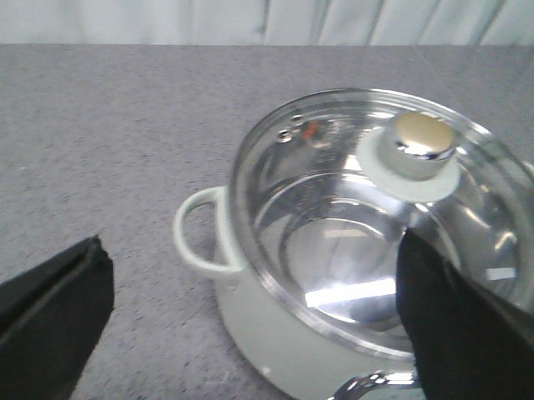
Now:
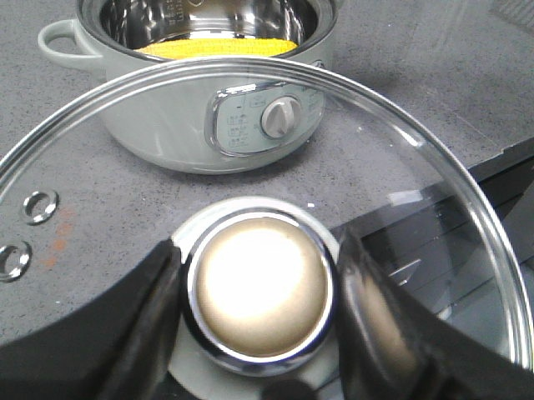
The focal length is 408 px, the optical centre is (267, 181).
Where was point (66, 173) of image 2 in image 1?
[164, 335]
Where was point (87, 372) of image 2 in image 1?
on the gripper
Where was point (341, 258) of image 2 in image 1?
on the gripper
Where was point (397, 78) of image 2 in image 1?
out of view
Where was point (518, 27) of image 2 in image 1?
out of view
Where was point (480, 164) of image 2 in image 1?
out of view
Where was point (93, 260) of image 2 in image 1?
out of view
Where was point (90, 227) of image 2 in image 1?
out of view
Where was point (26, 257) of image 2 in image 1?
out of view
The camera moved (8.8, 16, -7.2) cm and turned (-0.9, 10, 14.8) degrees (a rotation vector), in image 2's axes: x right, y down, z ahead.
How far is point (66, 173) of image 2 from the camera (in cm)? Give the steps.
Same point in image 1: (164, 335)
Lens distortion: small
With the camera's turn undone = (164, 335) rotated by (0.9, -10, -14.8) degrees = (131, 367)
Disparity in y = 367 − 173 = 194 px
Pixels from centre = 367 − 181 = 186 px
Depth = (focal length × move down − pixels from centre × move ahead) / disparity = (408 × 16 − 186 × (-7.2)) / 194 = (6528 − (-1339.2)) / 194 = 7867.2 / 194 = 40.6 cm
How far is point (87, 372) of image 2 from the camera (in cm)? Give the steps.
Same point in image 1: it moves with the camera, so can't triangulate
Depth ≈ 6.1 cm
